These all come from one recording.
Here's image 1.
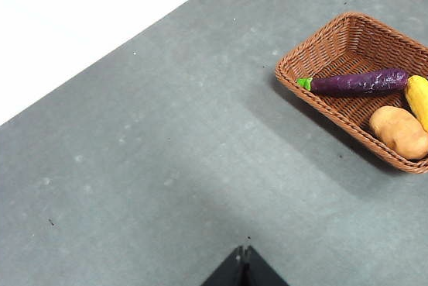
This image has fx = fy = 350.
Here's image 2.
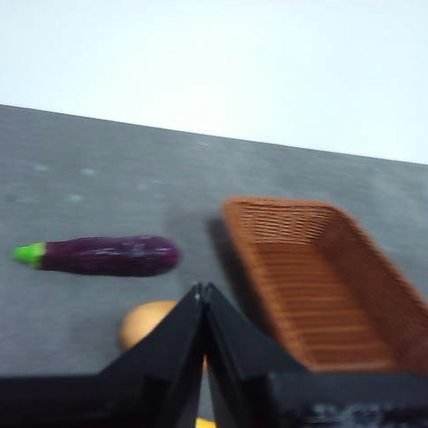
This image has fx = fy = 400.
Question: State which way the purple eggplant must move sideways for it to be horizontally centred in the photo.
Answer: Right.

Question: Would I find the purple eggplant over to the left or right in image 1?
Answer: Right.

